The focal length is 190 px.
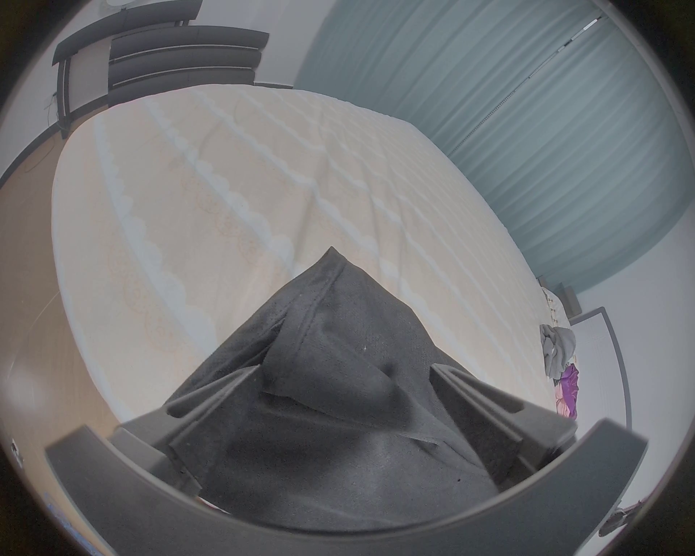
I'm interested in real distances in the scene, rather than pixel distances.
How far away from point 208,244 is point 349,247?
0.384 ft

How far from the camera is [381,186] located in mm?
264

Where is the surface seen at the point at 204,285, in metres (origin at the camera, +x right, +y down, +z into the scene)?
(-0.089, 0.005, 0.099)

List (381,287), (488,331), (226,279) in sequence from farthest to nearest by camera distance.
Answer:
(488,331) > (381,287) > (226,279)

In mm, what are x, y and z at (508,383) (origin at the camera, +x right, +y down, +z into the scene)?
(270, 176, 226)

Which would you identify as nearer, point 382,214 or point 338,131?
point 382,214

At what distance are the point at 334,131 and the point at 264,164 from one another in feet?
0.664

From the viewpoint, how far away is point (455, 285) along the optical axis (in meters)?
0.249

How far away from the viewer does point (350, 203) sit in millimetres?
206

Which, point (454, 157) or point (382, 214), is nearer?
point (382, 214)

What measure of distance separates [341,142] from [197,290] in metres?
0.314

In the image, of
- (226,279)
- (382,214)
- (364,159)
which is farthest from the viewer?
(364,159)

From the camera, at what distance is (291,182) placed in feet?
0.574

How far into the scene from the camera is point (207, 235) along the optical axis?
0.368 ft

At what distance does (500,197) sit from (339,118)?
4.730ft

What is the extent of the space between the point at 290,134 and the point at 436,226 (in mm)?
273

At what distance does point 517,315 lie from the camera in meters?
0.371

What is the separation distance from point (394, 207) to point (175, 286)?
0.847 ft

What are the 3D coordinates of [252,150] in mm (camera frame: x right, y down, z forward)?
(-106, -143, 170)

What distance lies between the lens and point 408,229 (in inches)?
9.67

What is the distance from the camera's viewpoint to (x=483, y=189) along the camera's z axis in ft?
3.809

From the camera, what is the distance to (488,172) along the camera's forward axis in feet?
3.518

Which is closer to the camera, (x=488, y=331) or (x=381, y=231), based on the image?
(x=381, y=231)
